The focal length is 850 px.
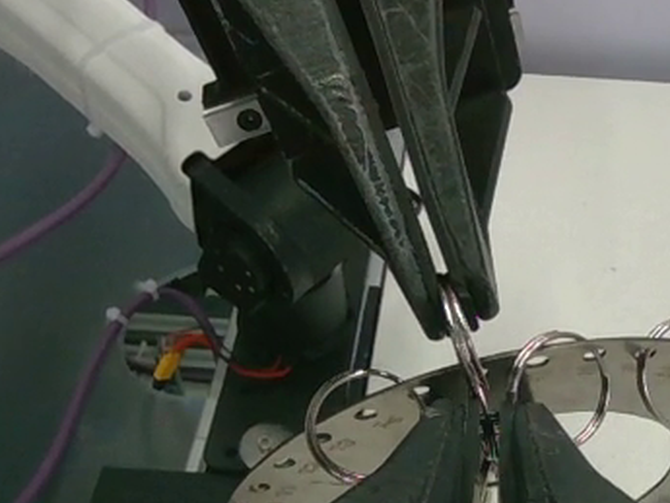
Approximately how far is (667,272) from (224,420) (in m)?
0.292

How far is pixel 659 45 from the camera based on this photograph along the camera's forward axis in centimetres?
65.7

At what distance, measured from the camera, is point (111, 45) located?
17.60 inches

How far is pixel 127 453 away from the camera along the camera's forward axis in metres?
0.488

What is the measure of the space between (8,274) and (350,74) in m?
0.485

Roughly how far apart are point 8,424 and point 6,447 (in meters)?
0.015

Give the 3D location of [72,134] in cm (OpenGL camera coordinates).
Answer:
(-18.6, 8.3, -67.3)

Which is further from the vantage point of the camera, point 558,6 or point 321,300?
point 558,6

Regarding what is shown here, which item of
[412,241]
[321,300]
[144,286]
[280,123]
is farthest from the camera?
[144,286]

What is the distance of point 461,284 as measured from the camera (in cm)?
14.3

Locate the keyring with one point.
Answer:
(657, 373)

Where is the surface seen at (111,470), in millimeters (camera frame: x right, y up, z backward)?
(-117, -119, -477)

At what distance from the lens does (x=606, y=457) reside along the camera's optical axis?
44.7 cm

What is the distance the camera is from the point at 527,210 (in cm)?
57.8

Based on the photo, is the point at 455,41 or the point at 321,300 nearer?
the point at 455,41

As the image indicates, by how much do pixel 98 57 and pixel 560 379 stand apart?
1.122 ft

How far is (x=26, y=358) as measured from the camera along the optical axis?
21.25 inches

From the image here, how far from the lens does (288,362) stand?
1.637 ft
